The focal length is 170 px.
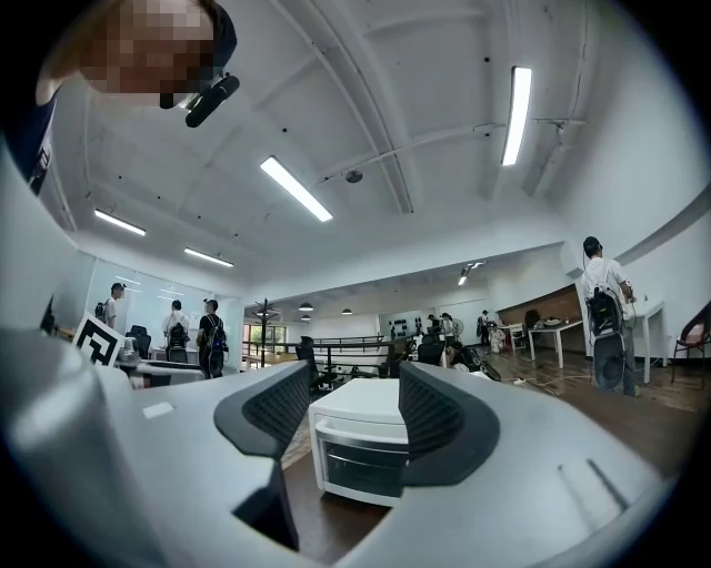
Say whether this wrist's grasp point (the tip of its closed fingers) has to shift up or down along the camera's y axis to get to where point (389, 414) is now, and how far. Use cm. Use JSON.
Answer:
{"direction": "down", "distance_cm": 19.5}

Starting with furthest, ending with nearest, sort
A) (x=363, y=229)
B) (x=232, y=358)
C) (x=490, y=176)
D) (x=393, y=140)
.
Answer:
1. (x=232, y=358)
2. (x=363, y=229)
3. (x=490, y=176)
4. (x=393, y=140)

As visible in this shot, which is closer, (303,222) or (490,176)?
(490,176)

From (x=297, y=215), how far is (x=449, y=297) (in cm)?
432.9

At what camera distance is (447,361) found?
112.42 inches

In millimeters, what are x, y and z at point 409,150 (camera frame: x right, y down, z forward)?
(738, -1740, 1834)

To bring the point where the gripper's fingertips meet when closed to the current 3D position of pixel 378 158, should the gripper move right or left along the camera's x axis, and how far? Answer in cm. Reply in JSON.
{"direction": "right", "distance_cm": 27.4}

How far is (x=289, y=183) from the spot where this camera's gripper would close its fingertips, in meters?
2.061

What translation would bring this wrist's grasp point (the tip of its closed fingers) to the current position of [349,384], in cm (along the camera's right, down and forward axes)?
(-0.7, 27.4, 37.0)

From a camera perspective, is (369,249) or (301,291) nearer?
(369,249)

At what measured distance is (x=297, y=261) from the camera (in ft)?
13.176

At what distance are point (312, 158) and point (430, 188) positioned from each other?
6.465ft

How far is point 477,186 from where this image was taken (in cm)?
237.0

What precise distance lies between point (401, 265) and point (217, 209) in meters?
3.831

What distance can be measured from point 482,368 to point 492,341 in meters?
2.322

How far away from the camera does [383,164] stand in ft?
6.787

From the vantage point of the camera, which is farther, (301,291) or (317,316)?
(317,316)

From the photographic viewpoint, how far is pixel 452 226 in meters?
2.604

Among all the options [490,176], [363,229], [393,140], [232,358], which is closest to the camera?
[393,140]

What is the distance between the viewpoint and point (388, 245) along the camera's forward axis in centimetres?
307.0

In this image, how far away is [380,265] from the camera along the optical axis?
3055 millimetres

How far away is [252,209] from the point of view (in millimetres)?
2859

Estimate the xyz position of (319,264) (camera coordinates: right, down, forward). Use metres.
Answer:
(-0.775, -0.362, 3.689)

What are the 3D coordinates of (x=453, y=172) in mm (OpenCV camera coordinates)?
(1602, -1741, 2172)

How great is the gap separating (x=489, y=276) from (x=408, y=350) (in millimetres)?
3753

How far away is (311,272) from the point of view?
3726 millimetres

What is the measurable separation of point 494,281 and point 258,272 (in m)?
6.912
